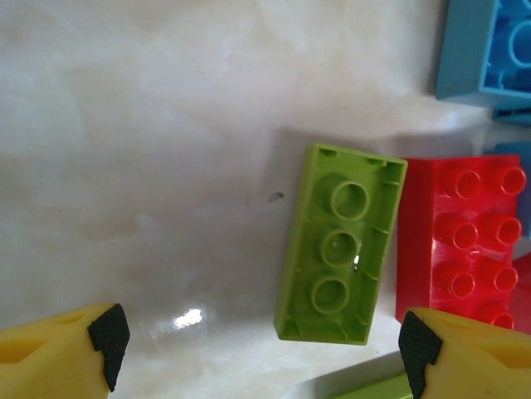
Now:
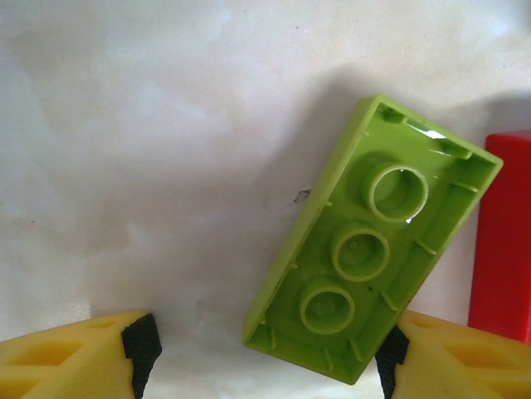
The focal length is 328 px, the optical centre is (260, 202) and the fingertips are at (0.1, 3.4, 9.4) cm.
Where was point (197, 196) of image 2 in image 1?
[196, 195]
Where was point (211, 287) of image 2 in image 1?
[202, 269]
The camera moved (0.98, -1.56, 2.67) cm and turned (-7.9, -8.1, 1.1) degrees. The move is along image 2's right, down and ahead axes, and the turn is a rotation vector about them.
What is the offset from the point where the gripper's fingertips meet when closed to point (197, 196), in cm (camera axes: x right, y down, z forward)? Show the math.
Match in image 1: (196, 195)
Lens distortion: small
With the camera's turn undone = (196, 195) rotated by (7.9, 8.1, -1.1) degrees = (242, 151)
Parallax in x = 242 - 197 = 45 px
Pixels from centre = 242 - 260 = -18 px
Depth = (focal length * move right - pixels from centre * move ahead) / parallax = (328 * 0.98 - (-18) * 2.67) / 45 = (321.44 - (-48.06)) / 45 = 369.5 / 45 = 8.2 cm
Right of the camera = (x - centre x) * depth / focal length = (197 - 260) * 8.2 / 328 = -1.6 cm
Down from the camera = (y - centre y) * depth / focal length = (196 - 202) * 8.2 / 328 = -0.1 cm
Offset = (right, down, depth) - fingertips = (-1.6, -0.1, 8.2) - (0.1, 3.4, 9.4) = (-1.7, -3.5, -1.2) cm
Is that point where the fingertips would close? no
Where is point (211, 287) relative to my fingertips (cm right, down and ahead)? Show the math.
Match in image 1: (202, 269)
Lens distortion: small
With the camera's turn undone = (202, 269) rotated by (7.9, 8.1, -1.1) degrees = (250, 223)
Parallax in y = 223 - 287 = -64 px
Pixels from centre = 223 - 202 = 21 px
Depth = (focal length * move down - pixels from centre * move ahead) / parallax = (328 * (-1.56) - 21 * 2.67) / (-64) = (-511.68 - 56.07) / (-64) = -567.75 / (-64) = 8.9 cm
Right of the camera = (x - centre x) * depth / focal length = (211 - 260) * 8.9 / 328 = -1.3 cm
Down from the camera = (y - centre y) * depth / focal length = (287 - 202) * 8.9 / 328 = 2.3 cm
Offset = (right, down, depth) - fingertips = (-1.3, 2.3, 8.9) - (0.1, 3.4, 9.4) = (-1.4, -1.1, -0.5) cm
Is that point where the fingertips would close? maybe
